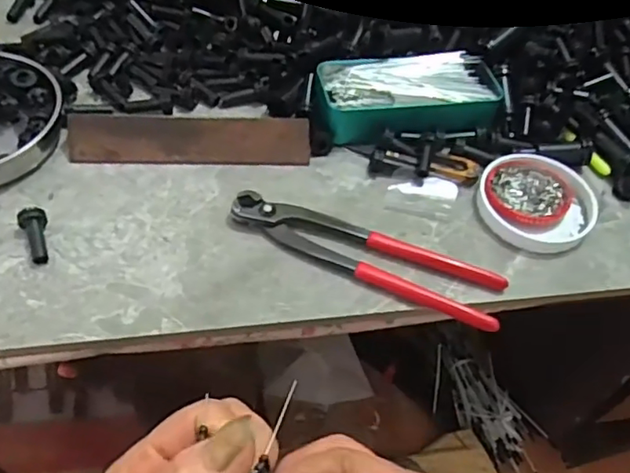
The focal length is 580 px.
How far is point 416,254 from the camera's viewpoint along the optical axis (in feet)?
1.363

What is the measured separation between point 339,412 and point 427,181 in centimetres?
79.1

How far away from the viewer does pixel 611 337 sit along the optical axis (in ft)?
2.616

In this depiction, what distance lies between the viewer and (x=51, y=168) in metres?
0.456

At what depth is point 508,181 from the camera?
1.556ft

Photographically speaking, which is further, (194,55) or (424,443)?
(424,443)

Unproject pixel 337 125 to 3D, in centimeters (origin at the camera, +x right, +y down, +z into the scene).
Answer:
(1.9, -9.1, 47.8)

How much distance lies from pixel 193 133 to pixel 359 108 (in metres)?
0.134

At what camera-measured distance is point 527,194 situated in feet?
1.514

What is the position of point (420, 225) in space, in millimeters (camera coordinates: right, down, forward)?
(81, -9, 444)

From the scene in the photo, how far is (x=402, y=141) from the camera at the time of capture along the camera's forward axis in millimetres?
482

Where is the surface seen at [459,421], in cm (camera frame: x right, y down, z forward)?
(28.7, 36.7, 114.8)

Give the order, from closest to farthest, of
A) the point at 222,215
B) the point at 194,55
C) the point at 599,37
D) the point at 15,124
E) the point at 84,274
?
the point at 84,274 → the point at 222,215 → the point at 15,124 → the point at 194,55 → the point at 599,37

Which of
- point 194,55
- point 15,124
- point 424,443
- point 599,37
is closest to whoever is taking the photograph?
point 15,124

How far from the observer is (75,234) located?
1.361 ft

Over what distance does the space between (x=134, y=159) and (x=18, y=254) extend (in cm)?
11.3

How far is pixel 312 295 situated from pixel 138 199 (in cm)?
15.2

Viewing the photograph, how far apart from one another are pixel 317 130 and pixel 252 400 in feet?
2.485

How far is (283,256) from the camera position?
16.31 inches

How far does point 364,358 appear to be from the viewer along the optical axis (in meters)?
1.209

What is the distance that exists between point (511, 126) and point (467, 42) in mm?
89

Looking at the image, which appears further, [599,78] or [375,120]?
[599,78]

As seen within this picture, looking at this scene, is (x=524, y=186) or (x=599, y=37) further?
(x=599, y=37)
